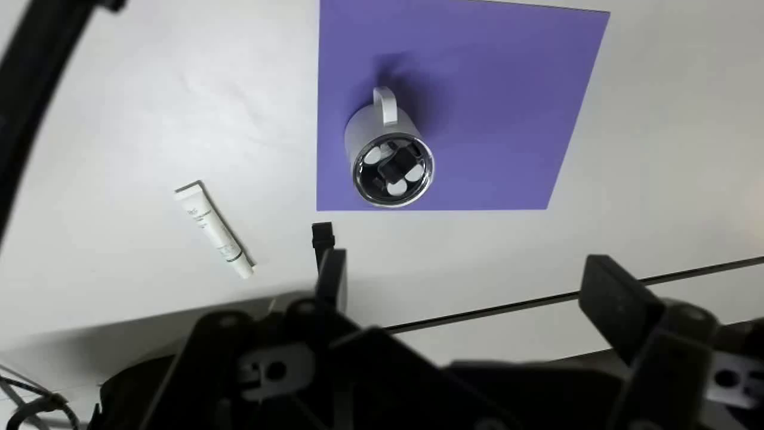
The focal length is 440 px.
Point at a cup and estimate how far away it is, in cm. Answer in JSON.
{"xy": [391, 159], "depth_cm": 44.2}
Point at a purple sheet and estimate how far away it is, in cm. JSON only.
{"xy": [484, 63], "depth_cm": 50.3}
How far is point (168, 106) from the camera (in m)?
0.469
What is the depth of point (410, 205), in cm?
59.0
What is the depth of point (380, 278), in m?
0.653
